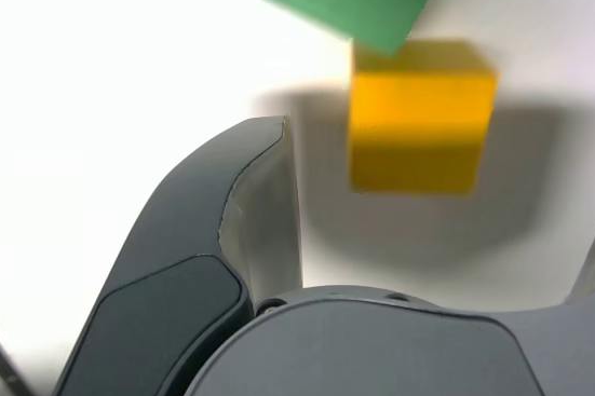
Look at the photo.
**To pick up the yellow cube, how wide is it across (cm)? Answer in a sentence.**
The yellow cube measures 4.0 centimeters across.

